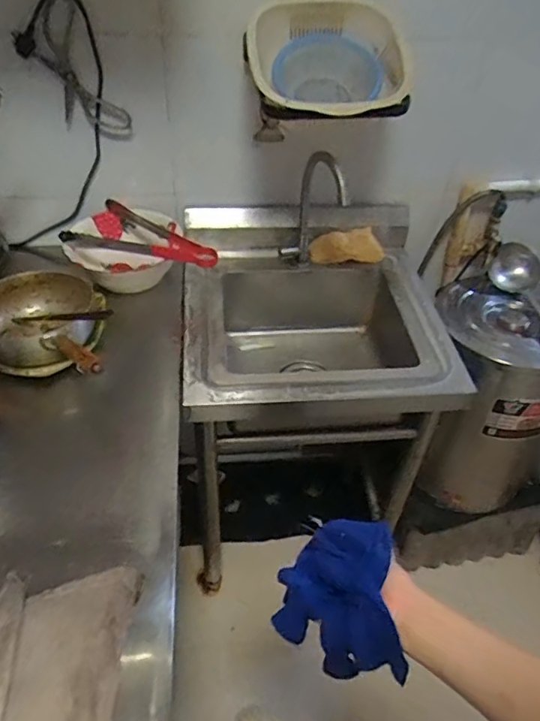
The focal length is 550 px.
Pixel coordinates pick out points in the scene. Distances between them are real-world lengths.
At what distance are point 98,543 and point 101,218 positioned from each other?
0.683 m

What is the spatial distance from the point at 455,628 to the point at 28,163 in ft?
3.321

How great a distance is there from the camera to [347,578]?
53.4 cm

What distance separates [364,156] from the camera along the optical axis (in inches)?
41.55

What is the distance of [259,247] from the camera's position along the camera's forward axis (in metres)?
1.215

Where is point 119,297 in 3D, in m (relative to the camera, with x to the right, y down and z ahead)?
(-0.290, -0.122, 1.071)

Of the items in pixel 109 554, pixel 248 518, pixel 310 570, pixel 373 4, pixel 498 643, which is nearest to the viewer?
pixel 498 643

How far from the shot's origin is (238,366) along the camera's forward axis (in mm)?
1254

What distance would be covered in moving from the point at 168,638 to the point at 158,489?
19.3cm

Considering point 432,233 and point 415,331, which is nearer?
point 415,331

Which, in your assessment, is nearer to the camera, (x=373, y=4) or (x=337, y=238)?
(x=373, y=4)

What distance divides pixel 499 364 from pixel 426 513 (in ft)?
1.595

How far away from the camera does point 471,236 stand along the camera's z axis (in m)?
1.285

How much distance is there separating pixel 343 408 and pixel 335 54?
1.925 feet

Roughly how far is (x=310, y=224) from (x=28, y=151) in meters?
0.572

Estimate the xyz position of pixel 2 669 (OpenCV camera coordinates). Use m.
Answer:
(-0.283, 0.326, 0.587)

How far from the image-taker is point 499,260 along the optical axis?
1.225 m

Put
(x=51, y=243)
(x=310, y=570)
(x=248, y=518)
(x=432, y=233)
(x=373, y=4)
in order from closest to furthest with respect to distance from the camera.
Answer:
(x=310, y=570) → (x=373, y=4) → (x=51, y=243) → (x=432, y=233) → (x=248, y=518)

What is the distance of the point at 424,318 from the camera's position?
42.35 inches

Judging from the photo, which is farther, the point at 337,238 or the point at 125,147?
the point at 337,238

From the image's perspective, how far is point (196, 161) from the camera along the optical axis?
3.703 ft

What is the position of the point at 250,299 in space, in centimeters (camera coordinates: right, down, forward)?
(-4.2, -13.5, 122.1)

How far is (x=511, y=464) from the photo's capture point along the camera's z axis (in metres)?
1.258
